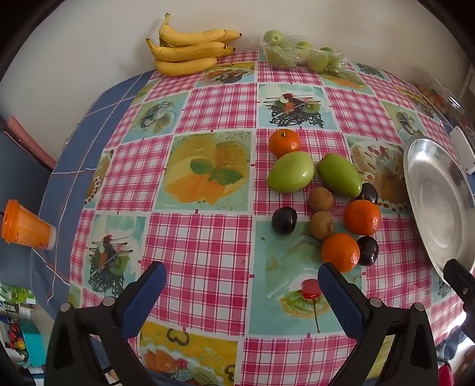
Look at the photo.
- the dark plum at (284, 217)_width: 0.9 inches.
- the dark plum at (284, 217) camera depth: 6.4 inches.
